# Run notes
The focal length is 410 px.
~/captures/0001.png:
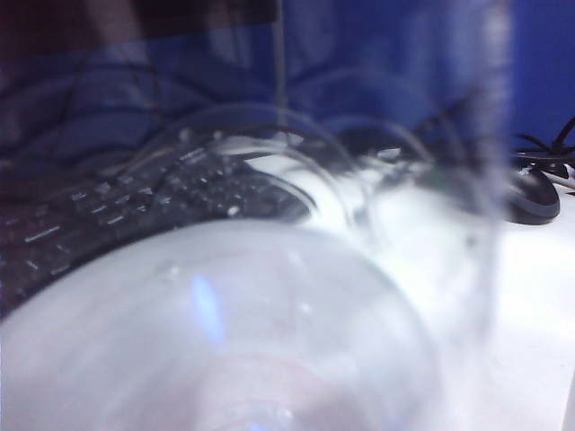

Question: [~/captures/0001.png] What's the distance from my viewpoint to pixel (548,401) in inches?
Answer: 7.1 inches.

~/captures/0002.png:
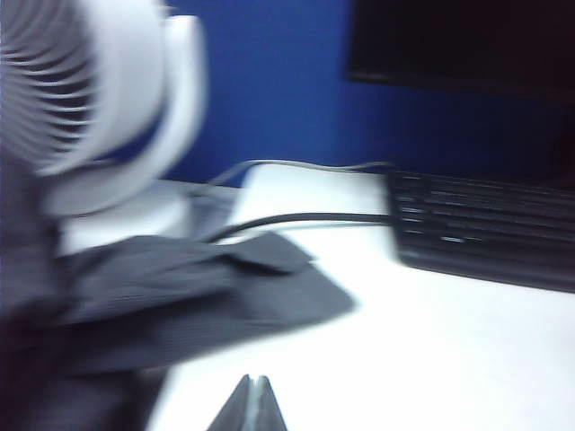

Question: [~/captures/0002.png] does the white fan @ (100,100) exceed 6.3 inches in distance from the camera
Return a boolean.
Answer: True

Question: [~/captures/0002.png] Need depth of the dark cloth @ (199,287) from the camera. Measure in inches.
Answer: That's 9.0 inches.

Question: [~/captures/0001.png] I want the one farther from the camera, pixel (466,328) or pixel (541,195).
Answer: Pixel (541,195), by depth.

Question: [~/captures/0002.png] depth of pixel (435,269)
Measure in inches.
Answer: 13.2 inches.

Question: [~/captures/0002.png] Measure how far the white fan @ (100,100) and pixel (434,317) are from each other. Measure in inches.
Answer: I get 10.7 inches.

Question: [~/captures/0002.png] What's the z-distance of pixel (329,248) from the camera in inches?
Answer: Pixel (329,248) sits about 14.1 inches away.

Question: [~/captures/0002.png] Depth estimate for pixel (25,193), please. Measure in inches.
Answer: The depth is 8.1 inches.

